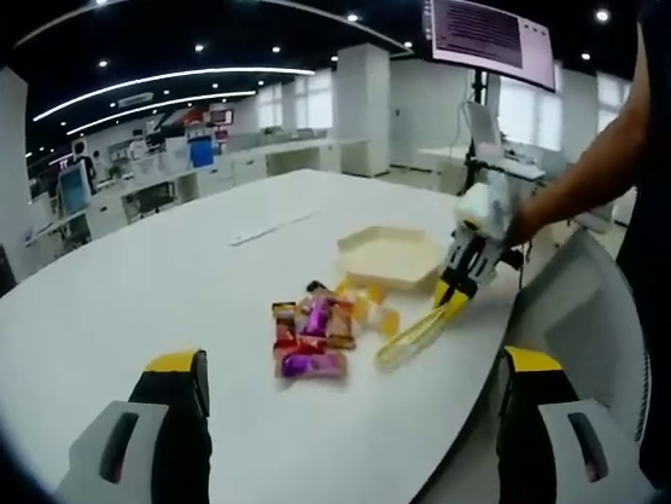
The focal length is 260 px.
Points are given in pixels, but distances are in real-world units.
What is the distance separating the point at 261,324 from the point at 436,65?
518.9 centimetres

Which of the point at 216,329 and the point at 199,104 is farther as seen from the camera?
the point at 199,104

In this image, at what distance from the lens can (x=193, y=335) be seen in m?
0.333

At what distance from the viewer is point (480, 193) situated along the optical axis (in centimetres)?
26.1

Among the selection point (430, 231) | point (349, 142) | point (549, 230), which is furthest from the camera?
point (349, 142)

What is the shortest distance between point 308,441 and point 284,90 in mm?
7170

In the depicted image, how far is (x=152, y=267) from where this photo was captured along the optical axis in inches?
20.14

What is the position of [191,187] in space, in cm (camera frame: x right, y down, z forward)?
(-150.3, -64.5, 228.4)

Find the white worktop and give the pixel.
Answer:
[126,307]

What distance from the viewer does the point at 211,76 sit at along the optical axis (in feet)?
14.816

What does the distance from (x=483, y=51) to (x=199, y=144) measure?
2455 mm

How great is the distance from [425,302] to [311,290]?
0.186 m

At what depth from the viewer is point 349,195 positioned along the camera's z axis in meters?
0.928

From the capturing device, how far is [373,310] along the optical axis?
1.121 ft

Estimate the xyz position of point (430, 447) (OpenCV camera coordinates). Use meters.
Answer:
(0.089, 0.193, 0.183)

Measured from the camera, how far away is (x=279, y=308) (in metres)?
0.356

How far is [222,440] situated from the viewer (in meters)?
0.194

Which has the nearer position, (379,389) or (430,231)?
(379,389)
